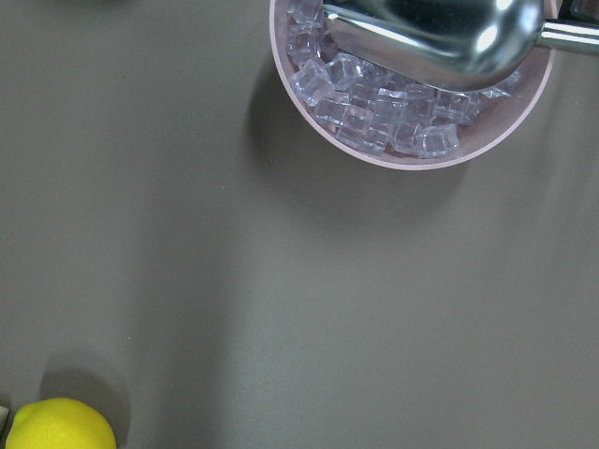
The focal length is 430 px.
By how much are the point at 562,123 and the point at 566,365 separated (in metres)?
0.226

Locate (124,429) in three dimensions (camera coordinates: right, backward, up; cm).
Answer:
(-15.7, -38.6, -18.5)

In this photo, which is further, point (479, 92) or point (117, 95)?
point (117, 95)

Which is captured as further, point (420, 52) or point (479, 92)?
point (479, 92)

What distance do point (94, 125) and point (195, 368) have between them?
0.758 feet

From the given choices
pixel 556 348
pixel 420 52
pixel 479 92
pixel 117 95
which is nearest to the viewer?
pixel 420 52

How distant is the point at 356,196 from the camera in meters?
0.389

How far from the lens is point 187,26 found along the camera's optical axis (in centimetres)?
37.6

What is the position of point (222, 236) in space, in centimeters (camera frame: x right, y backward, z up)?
(-7.0, -38.4, -1.2)

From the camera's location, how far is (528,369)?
1.321ft

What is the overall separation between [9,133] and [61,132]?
44mm

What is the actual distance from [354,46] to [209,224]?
0.623ft

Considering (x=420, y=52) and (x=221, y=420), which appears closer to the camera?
(x=420, y=52)

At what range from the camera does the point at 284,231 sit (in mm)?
387

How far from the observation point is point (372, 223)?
15.37 inches

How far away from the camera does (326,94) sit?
1.069ft

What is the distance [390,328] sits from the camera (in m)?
0.395

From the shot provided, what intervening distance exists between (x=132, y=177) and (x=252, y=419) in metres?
0.242

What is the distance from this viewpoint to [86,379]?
15.07 inches

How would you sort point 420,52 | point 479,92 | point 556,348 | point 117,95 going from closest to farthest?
1. point 420,52
2. point 479,92
3. point 117,95
4. point 556,348

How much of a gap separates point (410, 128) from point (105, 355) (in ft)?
1.062

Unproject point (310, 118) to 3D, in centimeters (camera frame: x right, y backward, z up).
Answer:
(0.7, -29.5, 7.2)

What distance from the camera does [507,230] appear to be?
1.302 feet
